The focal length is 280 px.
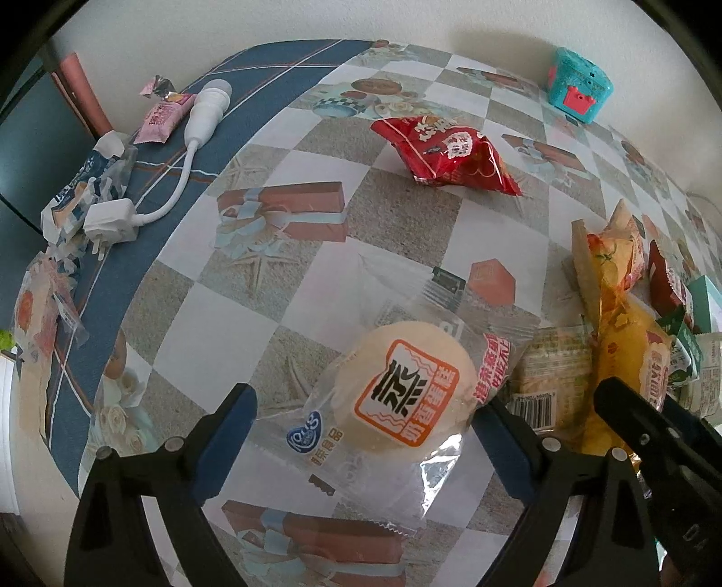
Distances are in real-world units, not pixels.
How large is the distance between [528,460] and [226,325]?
0.15m

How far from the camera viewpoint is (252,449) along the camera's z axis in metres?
0.12

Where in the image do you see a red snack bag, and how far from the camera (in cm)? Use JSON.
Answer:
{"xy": [446, 153], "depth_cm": 12.6}

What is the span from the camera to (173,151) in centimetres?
20.4

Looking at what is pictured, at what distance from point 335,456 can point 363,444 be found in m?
0.01

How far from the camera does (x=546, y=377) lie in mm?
105

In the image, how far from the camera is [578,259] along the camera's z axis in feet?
0.41

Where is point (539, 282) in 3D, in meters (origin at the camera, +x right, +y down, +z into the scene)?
(0.110, -0.017, 0.143)

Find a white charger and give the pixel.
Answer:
[113,221]

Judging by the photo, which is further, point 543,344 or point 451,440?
point 543,344

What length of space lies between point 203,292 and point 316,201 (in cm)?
9.1

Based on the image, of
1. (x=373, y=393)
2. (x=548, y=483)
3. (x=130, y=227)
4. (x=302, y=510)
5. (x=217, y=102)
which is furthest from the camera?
(x=217, y=102)

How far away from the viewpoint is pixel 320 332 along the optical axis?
0.454 ft

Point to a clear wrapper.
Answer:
(401,387)

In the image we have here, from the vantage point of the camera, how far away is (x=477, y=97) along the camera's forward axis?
0.701ft

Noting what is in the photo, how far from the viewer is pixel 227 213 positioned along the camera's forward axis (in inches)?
6.59

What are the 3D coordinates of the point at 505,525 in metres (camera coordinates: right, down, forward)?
(0.077, 0.114, 0.099)

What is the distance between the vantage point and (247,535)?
0.335ft

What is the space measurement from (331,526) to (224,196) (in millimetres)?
219

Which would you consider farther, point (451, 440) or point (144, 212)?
point (144, 212)
